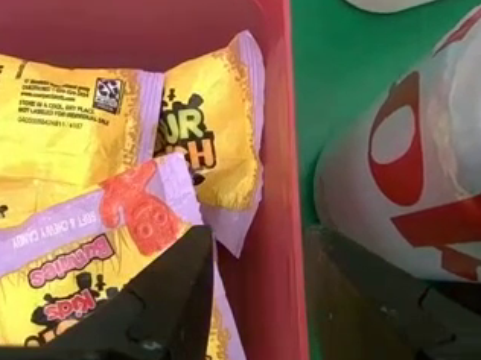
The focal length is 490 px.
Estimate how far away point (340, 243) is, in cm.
9.2
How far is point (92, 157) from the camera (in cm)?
16.0
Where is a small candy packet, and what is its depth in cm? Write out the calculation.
Pixel: (210, 122)
Opposite edges: (155, 142), (259, 144)
Size in pixels = sqrt((259 - 155)**2 + (144 - 142)**2) = 104 px
Physical size ~ 3.5 cm
Distance = focal length * physical size / size in pixels = 490 * 3.5 / 104 = 16.5 cm
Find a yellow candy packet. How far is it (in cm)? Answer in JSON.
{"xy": [44, 126], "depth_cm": 16.1}
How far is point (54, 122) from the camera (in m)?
0.162
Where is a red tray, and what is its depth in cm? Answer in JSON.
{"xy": [139, 5], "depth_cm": 16.6}
